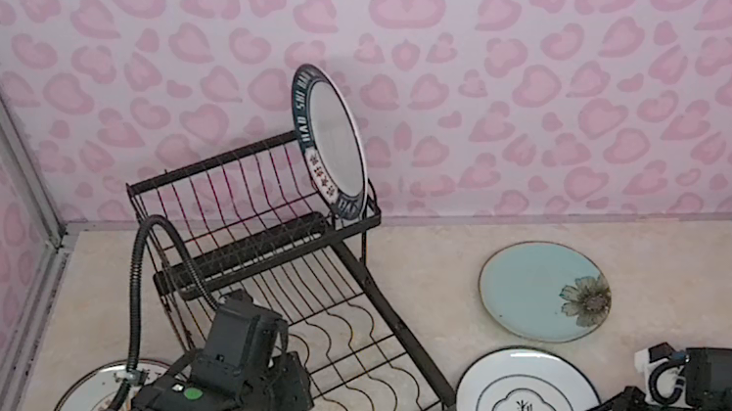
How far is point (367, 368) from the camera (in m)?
1.022
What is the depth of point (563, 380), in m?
1.026
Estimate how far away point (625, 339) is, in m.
1.080
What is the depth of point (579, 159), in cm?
117.1
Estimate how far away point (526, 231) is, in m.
1.227
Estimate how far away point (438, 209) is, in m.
1.253
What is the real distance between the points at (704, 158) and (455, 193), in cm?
39.8
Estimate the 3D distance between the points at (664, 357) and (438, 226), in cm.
44.4
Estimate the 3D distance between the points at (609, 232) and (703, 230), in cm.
15.6
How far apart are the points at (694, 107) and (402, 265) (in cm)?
50.2
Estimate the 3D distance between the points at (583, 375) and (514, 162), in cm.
36.9
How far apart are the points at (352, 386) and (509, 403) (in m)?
0.216
